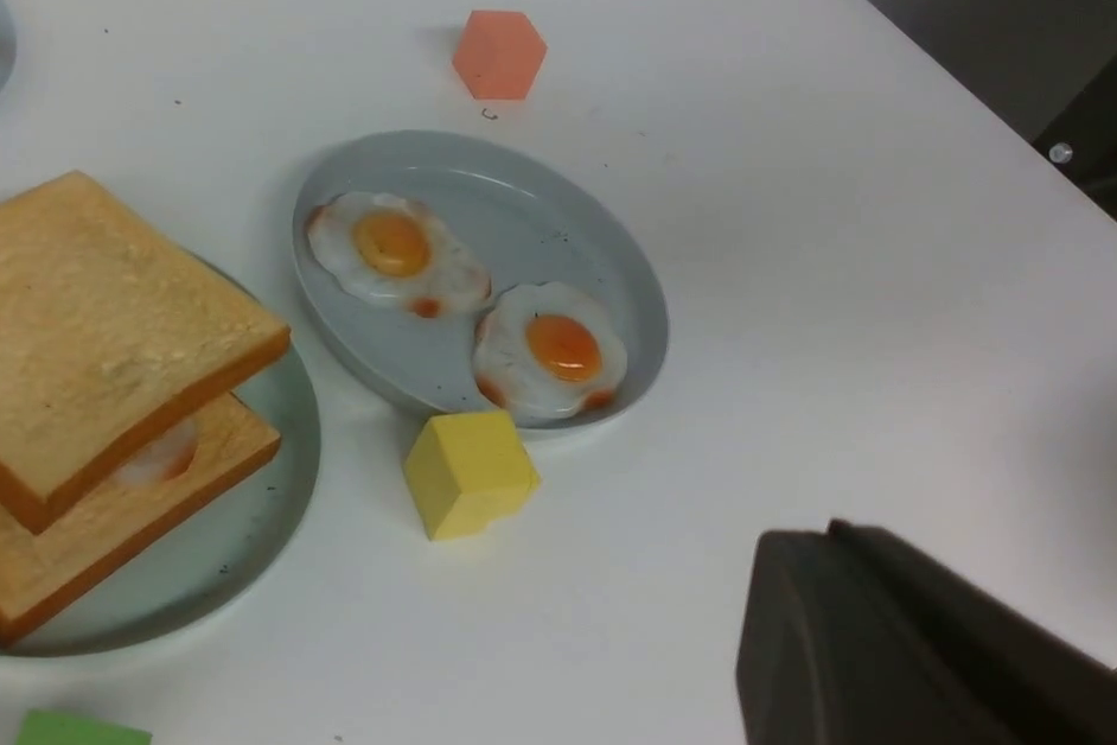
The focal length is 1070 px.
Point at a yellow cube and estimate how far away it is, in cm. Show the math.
Position in the image: (468, 472)
Endpoints: (411, 493), (524, 446)
Size in pixels = sqrt((524 - 411)^2 + (493 - 446)^2) = 122 px
Physical size ≈ 4.7 cm
Depth = focal length * physical size / size in pixels = 1070 * 4.7 / 122 = 41.2 cm
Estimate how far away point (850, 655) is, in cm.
9.2
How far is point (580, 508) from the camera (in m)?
0.45
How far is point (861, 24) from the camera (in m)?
0.88
